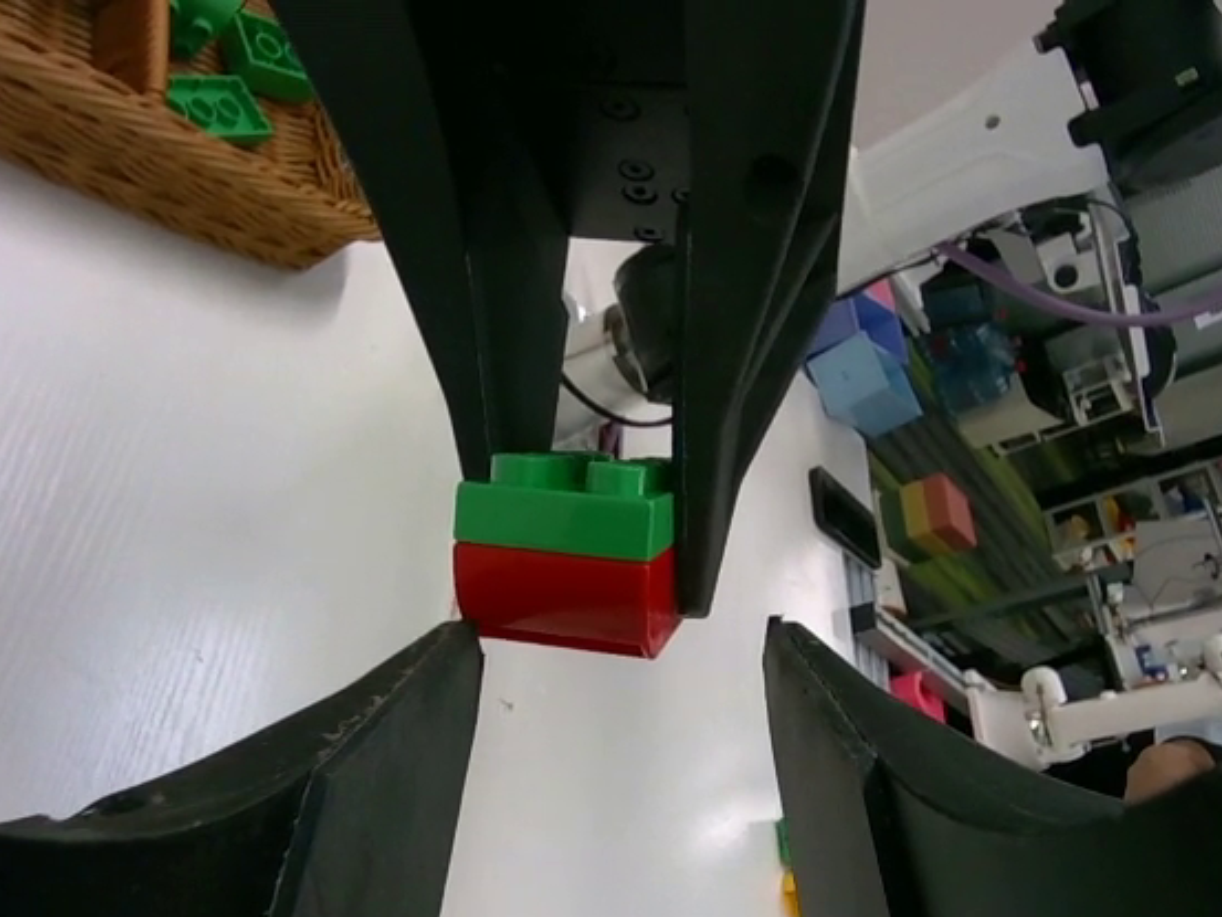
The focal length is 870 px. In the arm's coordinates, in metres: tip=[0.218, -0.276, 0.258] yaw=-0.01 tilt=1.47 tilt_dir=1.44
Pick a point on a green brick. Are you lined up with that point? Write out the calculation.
Green brick: at (551, 502)
Going straight down, the gripper lands at: (616, 638)
Gap right in the image ≈ -0.025 m
Gap up in the image ≈ 0.011 m
Image right, in the arm's axes = (cos(yaw), sin(yaw)) = (cos(-0.01), sin(-0.01)) = (1.000, -0.010)
Image up, in the arm's axes = (-sin(yaw), cos(yaw)) = (0.010, 1.000)
Move = gap right · image right + gap up · image up = -0.025 · (1.000, -0.010) + 0.011 · (0.010, 1.000) = (-0.025, 0.011) m
Goal = tip + move = (0.218, -0.276) + (-0.025, 0.011) = (0.193, -0.265) m
Distance to move = √((-0.025)² + 0.011²) = 0.027 m
Lined up (within 0.02 m)? 0.027 ≥ 0.02, so no
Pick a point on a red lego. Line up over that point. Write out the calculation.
Red lego: at (542, 597)
Going straight down, the gripper lands at: (616, 638)
Gap right in the image ≈ -0.018 m
Gap up in the image ≈ 0.000 m
Image right, in the arm's axes = (cos(yaw), sin(yaw)) = (cos(-0.01), sin(-0.01)) = (1.000, -0.010)
Image up, in the arm's axes = (-sin(yaw), cos(yaw)) = (0.010, 1.000)
Move = gap right · image right + gap up · image up = -0.018 · (1.000, -0.010) + 0.000 · (0.010, 1.000) = (-0.018, 0.000) m
Goal = tip + move = (0.218, -0.276) + (-0.018, 0.000) = (0.200, -0.276) m
Distance to move = √((-0.018)² + 0.000²) = 0.018 m
Lined up already (within 0.02 m)? 0.018 < 0.02, so yes
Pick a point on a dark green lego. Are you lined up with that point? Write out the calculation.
Dark green lego: at (257, 49)
Going straight down, the gripper lands at: (616, 638)
Gap right in the image ≈ -0.042 m
Gap up in the image ≈ 0.376 m
Image right, in the arm's axes = (cos(yaw), sin(yaw)) = (cos(-0.01), sin(-0.01)) = (1.000, -0.010)
Image up, in the arm's axes = (-sin(yaw), cos(yaw)) = (0.010, 1.000)
Move = gap right · image right + gap up · image up = -0.042 · (1.000, -0.010) + 0.376 · (0.010, 1.000) = (-0.038, 0.376) m
Goal = tip + move = (0.218, -0.276) + (-0.038, 0.376) = (0.180, 0.100) m
Distance to move = √((-0.038)² + 0.376²) = 0.378 m
Lined up (within 0.02 m)? 0.378 ≥ 0.02, so no
